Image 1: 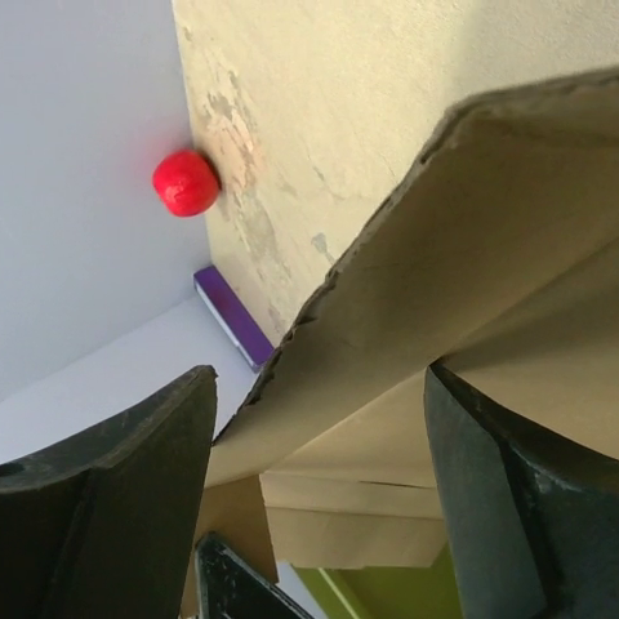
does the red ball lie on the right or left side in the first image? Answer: Left.
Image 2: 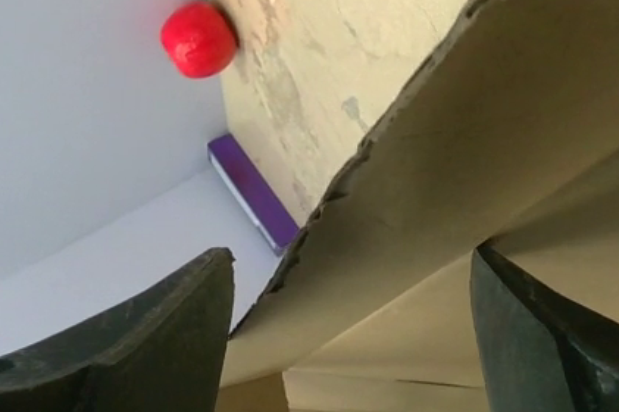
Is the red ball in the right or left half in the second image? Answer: Left.
